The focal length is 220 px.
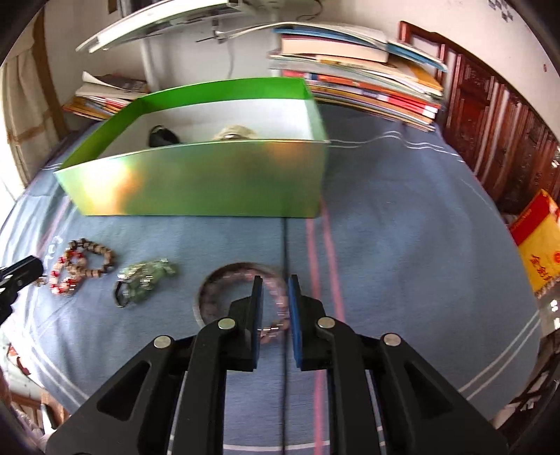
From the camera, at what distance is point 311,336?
0.07m

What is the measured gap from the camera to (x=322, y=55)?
25.3cm

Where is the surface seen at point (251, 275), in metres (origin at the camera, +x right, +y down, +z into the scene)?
(-0.018, 0.035, 0.151)

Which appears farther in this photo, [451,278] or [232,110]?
[232,110]

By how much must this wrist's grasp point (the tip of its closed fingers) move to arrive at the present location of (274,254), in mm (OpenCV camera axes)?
(-3, -16, 34)

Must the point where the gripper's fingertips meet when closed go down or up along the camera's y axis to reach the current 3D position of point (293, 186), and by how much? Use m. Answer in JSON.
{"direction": "up", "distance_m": 0.067}

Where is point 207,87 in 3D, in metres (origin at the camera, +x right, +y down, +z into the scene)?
(-0.104, -0.209, 0.261)

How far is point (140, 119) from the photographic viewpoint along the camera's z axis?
27.9 cm

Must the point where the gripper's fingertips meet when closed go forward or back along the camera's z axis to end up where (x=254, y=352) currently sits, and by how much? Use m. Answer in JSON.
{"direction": "back", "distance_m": 0.062}

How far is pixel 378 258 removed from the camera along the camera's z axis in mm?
158

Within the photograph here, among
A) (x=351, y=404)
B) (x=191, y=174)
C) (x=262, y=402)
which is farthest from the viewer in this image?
(x=191, y=174)

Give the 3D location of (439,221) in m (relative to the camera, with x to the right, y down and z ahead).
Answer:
(0.171, -0.007, 0.181)

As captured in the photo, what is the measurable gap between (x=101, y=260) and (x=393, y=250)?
268 millimetres

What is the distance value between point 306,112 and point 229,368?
27.6cm

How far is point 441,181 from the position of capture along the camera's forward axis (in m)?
0.22

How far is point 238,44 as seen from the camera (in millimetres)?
415

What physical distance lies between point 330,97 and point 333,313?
35.0cm

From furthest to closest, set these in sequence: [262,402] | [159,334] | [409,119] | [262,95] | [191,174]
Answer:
[409,119] → [262,95] → [191,174] → [159,334] → [262,402]

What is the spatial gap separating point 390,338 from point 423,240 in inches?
5.64

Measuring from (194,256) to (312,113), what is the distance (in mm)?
168

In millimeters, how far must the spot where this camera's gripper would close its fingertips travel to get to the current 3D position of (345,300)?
49

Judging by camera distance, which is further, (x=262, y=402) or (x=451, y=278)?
(x=451, y=278)

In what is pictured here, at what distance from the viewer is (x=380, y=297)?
5.40 inches

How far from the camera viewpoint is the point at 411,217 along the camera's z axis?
18.4cm

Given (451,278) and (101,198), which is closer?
(451,278)

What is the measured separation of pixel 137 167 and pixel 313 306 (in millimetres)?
158

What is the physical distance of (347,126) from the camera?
286 mm
